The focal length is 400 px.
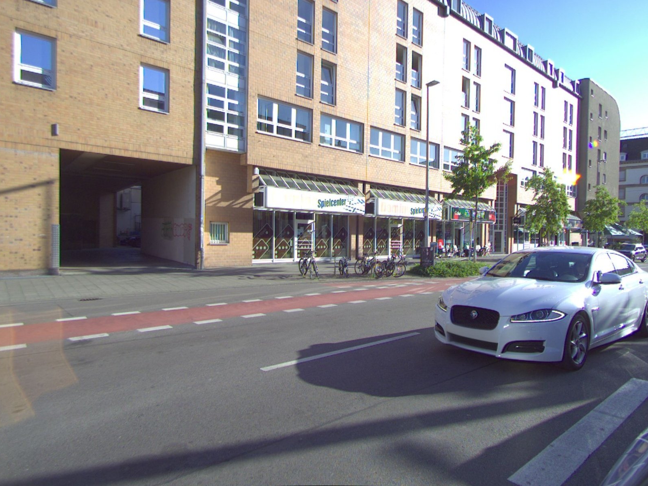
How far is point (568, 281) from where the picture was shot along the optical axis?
5.29 metres

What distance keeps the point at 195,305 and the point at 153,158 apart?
9.17 meters

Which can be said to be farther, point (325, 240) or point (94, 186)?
point (94, 186)

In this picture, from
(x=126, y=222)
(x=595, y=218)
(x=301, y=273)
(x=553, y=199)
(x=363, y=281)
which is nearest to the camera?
(x=363, y=281)

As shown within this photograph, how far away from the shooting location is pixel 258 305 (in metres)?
9.29

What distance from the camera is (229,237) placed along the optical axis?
62.8ft

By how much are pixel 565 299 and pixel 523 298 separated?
1.44 ft

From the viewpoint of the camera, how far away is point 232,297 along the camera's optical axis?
1072cm

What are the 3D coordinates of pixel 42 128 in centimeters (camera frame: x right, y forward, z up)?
(-965, 1379, 377)

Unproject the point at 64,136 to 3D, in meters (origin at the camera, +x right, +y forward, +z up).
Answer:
(-9.15, 14.18, 3.61)

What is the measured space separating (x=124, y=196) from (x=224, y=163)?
2108 centimetres

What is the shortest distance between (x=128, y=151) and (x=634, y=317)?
635 inches

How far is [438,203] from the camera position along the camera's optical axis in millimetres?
27727

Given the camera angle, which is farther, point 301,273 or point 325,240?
point 325,240

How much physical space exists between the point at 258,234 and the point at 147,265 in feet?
18.1

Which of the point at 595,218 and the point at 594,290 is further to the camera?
the point at 595,218

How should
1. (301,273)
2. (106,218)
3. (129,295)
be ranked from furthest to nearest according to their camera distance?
(106,218)
(301,273)
(129,295)

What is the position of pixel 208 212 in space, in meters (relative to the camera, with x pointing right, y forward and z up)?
(-5.27, 18.39, 1.37)

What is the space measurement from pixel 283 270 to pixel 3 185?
10248mm

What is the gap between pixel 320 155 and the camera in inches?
850

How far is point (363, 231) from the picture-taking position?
25.1 m

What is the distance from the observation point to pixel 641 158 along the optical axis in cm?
7038

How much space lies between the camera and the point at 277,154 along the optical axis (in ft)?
65.1
